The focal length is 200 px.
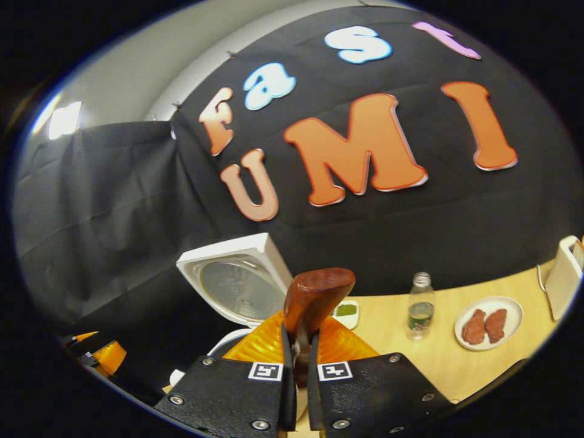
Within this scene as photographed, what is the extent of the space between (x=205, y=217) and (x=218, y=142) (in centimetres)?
44.0

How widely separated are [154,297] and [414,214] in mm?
1136

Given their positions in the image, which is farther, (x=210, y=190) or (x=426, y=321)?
(x=210, y=190)

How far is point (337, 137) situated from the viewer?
503 millimetres

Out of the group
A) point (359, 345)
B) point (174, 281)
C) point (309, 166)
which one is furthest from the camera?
point (174, 281)

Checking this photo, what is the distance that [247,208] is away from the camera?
2.521 feet

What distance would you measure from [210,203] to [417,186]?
2.790 feet

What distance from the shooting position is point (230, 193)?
0.80 metres

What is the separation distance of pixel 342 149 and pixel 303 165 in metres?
0.14

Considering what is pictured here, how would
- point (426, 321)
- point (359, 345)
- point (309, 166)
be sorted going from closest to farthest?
point (359, 345)
point (426, 321)
point (309, 166)

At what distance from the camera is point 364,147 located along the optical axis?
480mm

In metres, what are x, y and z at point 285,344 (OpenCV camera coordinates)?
(-0.005, 0.079, 0.088)

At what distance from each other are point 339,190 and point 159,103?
1.42m

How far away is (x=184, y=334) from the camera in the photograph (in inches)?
28.86

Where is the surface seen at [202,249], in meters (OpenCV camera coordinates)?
(-0.171, 0.064, 0.340)

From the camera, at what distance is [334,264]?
655 mm

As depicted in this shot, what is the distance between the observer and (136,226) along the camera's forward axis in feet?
2.25

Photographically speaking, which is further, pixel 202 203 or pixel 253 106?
pixel 202 203

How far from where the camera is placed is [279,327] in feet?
0.35

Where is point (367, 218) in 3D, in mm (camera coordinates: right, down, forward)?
(224, -4, 547)

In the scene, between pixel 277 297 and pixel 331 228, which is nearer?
pixel 277 297

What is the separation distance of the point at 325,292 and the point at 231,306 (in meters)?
0.38

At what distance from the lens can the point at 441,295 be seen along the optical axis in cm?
41.7
